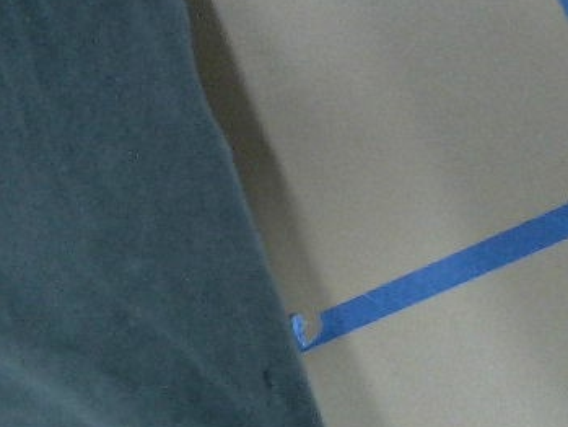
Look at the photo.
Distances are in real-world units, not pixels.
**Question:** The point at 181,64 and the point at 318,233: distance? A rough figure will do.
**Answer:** About 7 cm apart.

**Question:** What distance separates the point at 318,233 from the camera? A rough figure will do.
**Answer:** 26 cm.

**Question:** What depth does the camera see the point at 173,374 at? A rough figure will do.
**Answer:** About 23 cm.

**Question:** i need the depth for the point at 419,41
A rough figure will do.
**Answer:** About 24 cm.

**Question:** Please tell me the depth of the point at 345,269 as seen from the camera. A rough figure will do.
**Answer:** The depth is 25 cm.

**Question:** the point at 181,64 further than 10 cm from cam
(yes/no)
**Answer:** yes

